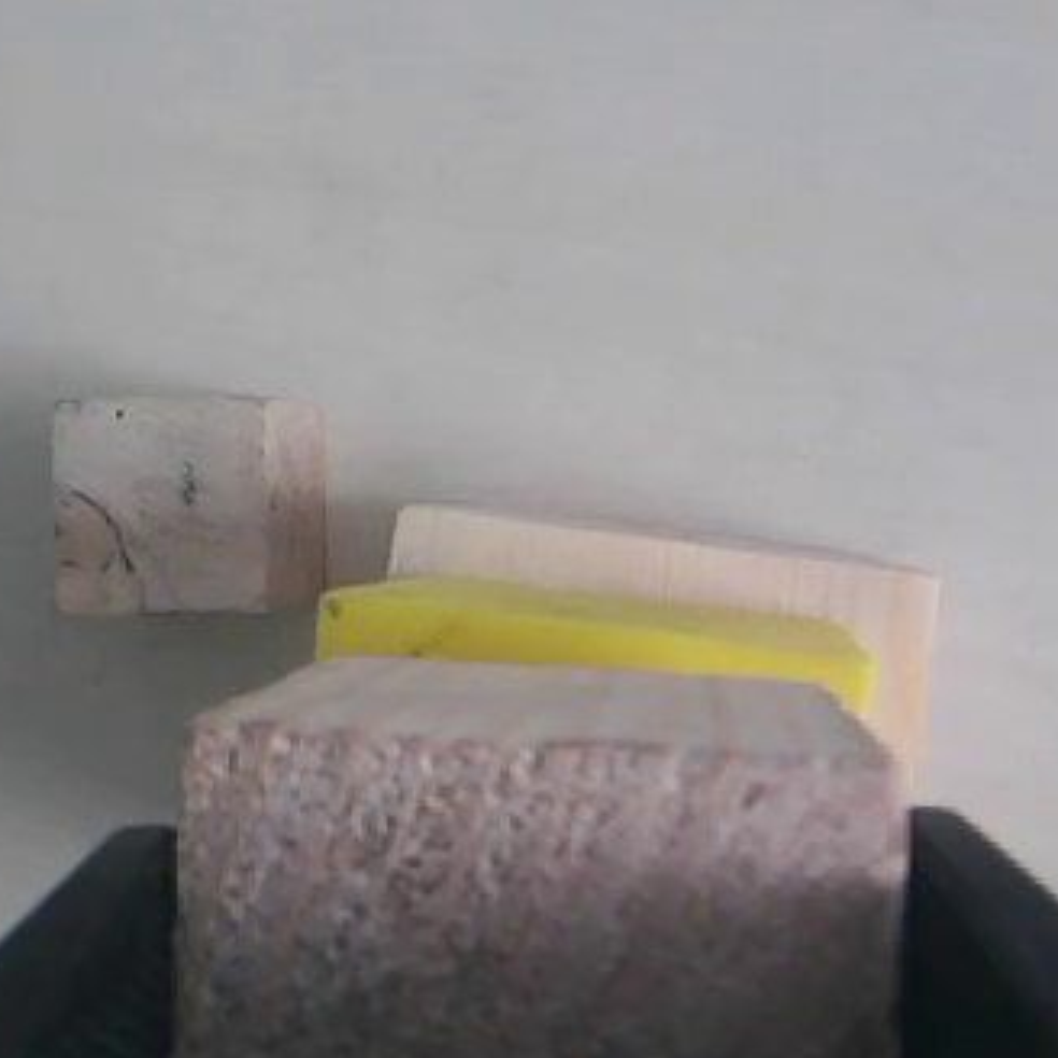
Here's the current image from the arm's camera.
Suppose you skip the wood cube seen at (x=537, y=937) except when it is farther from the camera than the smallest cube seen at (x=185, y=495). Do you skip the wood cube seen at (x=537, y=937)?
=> yes
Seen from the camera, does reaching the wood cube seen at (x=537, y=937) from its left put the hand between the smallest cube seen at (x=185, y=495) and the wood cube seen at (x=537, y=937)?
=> yes
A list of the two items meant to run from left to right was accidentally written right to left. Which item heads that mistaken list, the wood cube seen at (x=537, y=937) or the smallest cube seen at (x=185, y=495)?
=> the wood cube
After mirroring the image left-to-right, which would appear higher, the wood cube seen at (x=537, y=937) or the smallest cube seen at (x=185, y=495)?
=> the smallest cube
